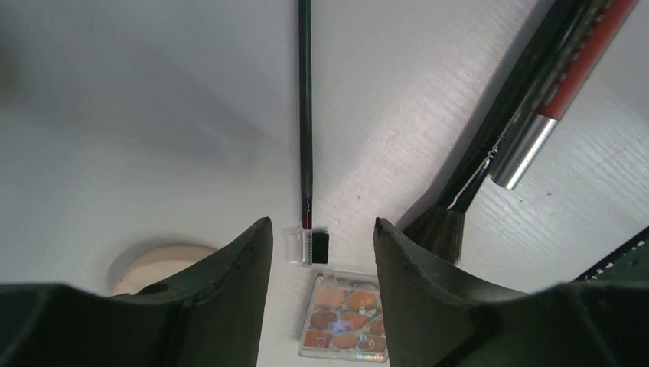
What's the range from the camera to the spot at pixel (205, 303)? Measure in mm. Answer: The spot at pixel (205, 303) sits about 67 mm away.
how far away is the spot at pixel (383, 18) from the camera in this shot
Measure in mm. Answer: Estimated at 139 mm.
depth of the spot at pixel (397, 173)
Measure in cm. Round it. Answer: It's about 18 cm away.
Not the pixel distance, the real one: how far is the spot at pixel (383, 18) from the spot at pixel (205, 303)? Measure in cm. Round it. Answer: roughly 13 cm
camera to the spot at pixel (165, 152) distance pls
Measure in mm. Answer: The depth is 162 mm.
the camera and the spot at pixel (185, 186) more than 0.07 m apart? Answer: Yes.
